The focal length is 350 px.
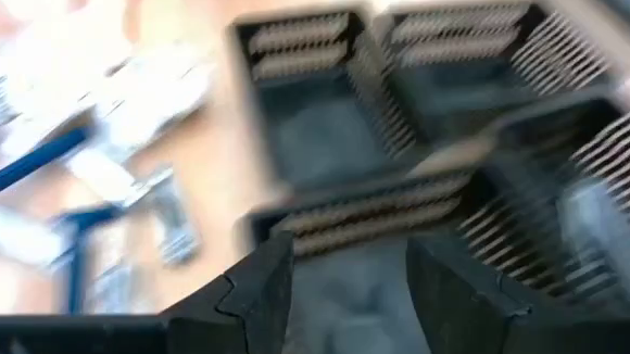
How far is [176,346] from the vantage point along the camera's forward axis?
36 millimetres

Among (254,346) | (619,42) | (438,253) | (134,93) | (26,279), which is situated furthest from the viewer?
(619,42)

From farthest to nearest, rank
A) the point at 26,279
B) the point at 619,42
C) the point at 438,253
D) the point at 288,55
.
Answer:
the point at 619,42 > the point at 288,55 > the point at 26,279 > the point at 438,253

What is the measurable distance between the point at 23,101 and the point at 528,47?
1.369ft

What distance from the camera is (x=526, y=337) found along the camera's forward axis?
0.054 metres

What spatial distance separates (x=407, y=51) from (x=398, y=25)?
2.7cm

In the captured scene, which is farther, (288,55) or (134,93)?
(288,55)

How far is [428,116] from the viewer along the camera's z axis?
8.83 inches

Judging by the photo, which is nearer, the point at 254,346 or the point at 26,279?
the point at 254,346

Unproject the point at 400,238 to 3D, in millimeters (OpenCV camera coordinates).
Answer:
(57, 41, 233)

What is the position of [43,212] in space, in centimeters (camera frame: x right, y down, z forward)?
(-18.5, 2.4, 23.8)

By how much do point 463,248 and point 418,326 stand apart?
6.1 centimetres

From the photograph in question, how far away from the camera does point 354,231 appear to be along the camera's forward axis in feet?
0.709

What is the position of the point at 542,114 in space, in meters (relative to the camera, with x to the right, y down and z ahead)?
(0.151, -0.041, 0.232)

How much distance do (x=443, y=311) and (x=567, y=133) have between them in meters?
0.248

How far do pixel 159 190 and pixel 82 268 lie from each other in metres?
0.067

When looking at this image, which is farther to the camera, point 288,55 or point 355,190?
point 288,55

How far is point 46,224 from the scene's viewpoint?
0.231 metres

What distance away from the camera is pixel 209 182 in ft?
0.834

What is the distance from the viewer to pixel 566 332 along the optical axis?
0.046 metres

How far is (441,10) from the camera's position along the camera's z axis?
29.3 cm

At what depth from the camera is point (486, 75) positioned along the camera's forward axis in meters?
0.325

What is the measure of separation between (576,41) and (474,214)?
7.07 inches
